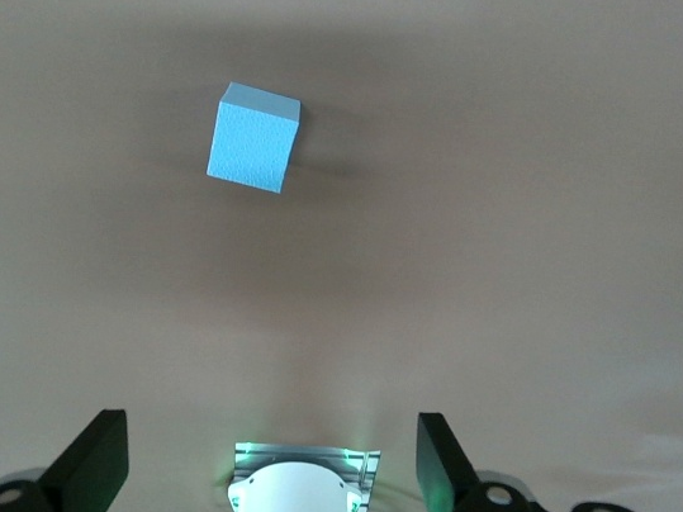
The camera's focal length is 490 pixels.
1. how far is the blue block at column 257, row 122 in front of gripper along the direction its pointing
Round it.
0.21 m.
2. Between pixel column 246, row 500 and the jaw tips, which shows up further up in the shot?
The jaw tips.
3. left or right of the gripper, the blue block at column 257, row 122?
Left.
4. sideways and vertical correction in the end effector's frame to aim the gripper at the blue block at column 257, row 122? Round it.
Left by 0.03 m, up by 0.13 m.
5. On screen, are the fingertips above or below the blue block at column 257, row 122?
Below.
